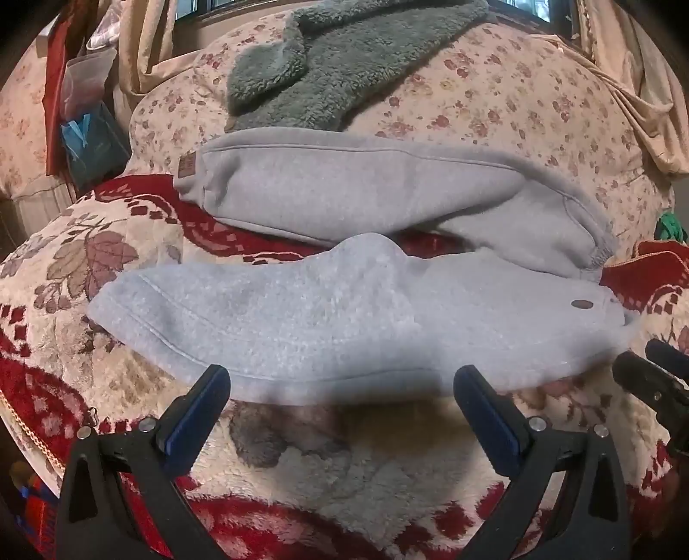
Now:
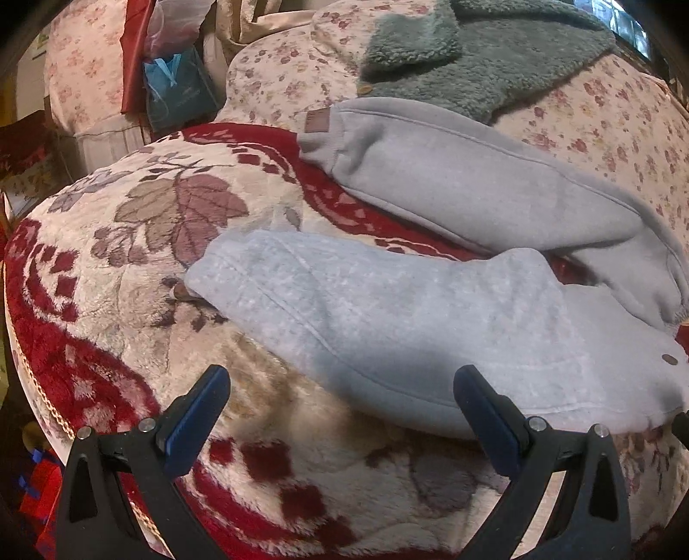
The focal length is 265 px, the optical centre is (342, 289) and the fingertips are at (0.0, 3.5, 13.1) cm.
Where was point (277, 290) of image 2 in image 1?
[133, 309]
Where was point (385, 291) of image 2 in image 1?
[218, 298]
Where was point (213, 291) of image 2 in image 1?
[99, 317]
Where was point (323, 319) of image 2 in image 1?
[164, 324]
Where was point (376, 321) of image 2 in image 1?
[210, 321]
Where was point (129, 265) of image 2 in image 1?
[59, 311]
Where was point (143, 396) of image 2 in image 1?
[78, 404]
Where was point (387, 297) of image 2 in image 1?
[220, 302]
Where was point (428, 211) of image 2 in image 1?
[281, 223]
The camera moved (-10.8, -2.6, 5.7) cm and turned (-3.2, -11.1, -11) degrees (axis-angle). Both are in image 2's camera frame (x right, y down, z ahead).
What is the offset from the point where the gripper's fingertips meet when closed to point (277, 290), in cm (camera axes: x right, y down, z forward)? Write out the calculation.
Match in image 1: (133, 309)
Lens distortion: too large to triangulate
Estimated depth ≈ 15.9 cm
Right of the camera = (x - centre x) · depth / focal length = (277 - 342) · 15.9 / 265 = -3.9 cm
Down from the camera = (y - centre y) · depth / focal length = (290 - 289) · 15.9 / 265 = 0.1 cm
Offset = (right, down, depth) - fingertips = (-3.9, 0.1, 15.9) - (0.0, 3.5, 13.1) = (-3.9, -3.4, 2.8) cm
Is that point where the fingertips would close? no
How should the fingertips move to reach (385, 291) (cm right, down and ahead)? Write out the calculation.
Match in image 1: (218, 298)
Lens distortion: too large to triangulate
Estimated depth ≈ 21.1 cm
Right of the camera = (x - centre x) · depth / focal length = (385 - 342) · 21.1 / 265 = 3.4 cm
Down from the camera = (y - centre y) · depth / focal length = (291 - 289) · 21.1 / 265 = 0.2 cm
Offset = (right, down, depth) - fingertips = (3.4, 0.2, 21.1) - (0.0, 3.5, 13.1) = (3.4, -3.3, 8.0) cm
Is that point where the fingertips would close? no
